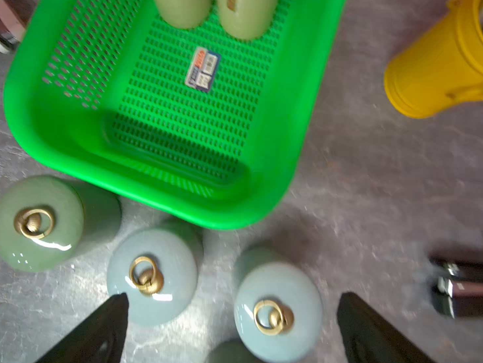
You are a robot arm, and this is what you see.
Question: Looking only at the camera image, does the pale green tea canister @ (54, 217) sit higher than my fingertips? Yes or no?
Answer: Yes

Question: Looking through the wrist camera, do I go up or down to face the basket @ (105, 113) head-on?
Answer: up

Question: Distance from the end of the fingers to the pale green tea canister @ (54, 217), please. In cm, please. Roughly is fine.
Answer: 19

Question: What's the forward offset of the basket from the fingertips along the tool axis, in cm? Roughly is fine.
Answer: 23

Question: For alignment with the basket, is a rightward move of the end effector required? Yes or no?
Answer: No

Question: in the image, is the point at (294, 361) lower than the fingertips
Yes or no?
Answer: Yes

